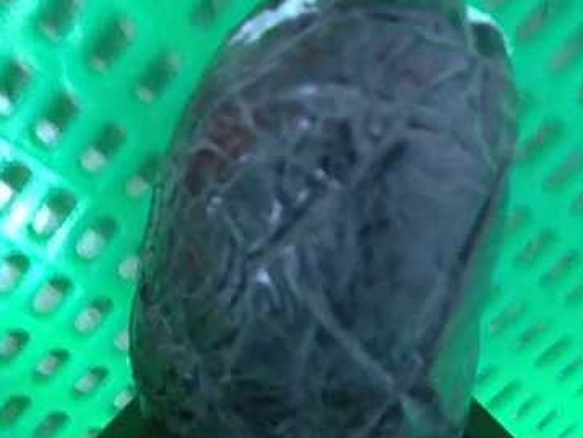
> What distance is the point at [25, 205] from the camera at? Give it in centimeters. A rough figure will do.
About 8cm
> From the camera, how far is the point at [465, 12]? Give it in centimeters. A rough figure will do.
About 6cm
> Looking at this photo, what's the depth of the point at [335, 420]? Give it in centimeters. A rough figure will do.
About 6cm
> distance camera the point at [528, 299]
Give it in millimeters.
About 104mm
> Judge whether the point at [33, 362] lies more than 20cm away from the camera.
No
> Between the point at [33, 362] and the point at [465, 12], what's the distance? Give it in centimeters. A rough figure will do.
About 8cm
